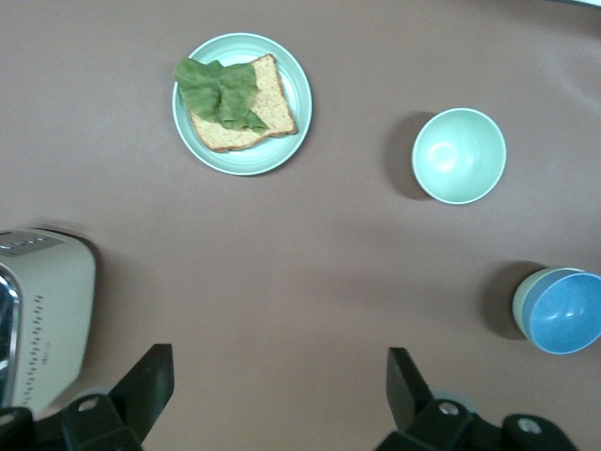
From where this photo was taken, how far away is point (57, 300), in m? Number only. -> 0.463
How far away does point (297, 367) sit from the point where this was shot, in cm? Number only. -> 60.2
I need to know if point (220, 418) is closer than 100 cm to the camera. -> yes
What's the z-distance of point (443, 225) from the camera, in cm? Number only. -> 58.1
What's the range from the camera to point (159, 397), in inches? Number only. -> 5.4
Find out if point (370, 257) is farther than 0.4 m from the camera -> yes
